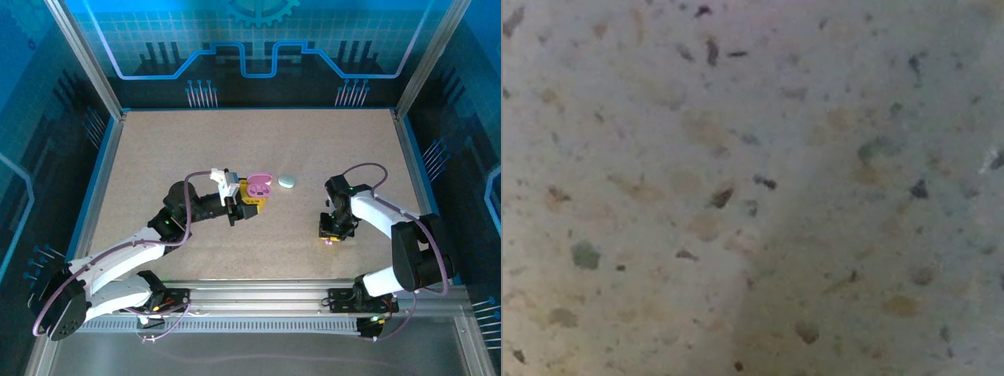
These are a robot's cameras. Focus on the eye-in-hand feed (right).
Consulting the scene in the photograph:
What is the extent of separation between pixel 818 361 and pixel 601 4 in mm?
50

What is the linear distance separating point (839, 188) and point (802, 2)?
2.0cm

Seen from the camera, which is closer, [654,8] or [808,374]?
[654,8]

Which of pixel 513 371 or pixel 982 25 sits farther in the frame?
pixel 513 371

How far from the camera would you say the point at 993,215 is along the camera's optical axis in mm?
82

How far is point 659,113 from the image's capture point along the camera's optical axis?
0.252ft

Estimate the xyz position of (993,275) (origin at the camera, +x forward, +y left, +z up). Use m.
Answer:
(0.086, -0.026, -0.010)

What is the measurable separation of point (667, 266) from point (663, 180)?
0.011m

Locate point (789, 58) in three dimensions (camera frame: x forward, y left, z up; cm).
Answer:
(7.4, -0.3, 1.3)

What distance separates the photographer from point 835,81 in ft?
0.246

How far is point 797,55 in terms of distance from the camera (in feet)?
0.242

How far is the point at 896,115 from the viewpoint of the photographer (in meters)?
0.077

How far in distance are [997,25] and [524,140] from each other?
48mm

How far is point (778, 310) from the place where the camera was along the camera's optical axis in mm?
89

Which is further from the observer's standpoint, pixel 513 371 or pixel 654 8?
pixel 513 371

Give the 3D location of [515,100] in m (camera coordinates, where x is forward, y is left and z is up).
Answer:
(0.076, 0.025, 0.009)

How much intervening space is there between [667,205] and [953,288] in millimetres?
33

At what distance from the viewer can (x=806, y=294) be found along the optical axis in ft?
0.289

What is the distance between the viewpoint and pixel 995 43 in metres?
0.073

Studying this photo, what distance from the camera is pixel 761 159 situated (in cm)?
7.9

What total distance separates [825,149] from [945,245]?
0.017 meters
